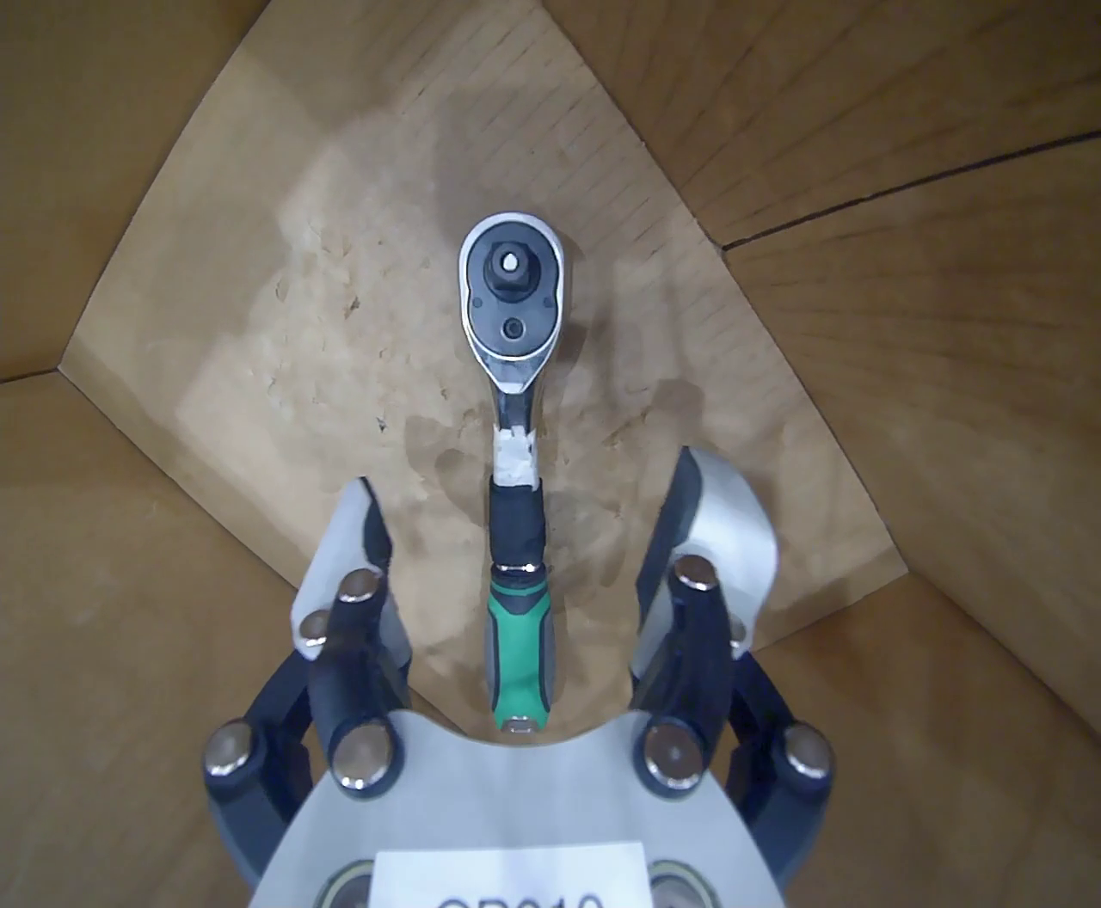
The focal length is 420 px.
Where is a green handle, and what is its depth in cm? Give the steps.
Location: (533, 653)
Edge pixels: (519, 579), (519, 719)
Apparent size = 719 − 579 = 140 px
Physical size ≈ 4.2 cm
Depth = focal length × physical size ÷ apparent size = 420 × 4.2 ÷ 140 = 12.6 cm
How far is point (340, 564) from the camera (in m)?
0.094
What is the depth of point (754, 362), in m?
0.148
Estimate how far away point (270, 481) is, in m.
0.175
